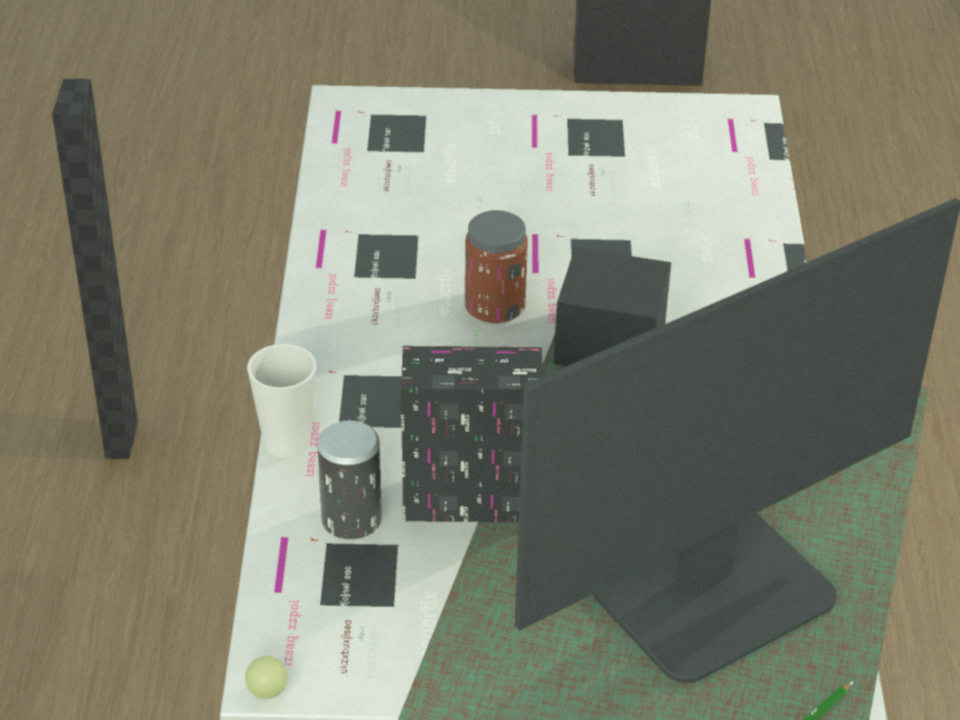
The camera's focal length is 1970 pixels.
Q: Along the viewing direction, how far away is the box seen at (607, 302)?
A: 2.28 m.
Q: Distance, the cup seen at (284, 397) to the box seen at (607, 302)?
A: 0.40 m.
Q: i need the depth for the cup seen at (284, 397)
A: 2.15 m.
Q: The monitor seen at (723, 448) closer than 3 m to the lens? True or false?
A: True.
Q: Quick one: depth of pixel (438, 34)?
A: 4.58 m.
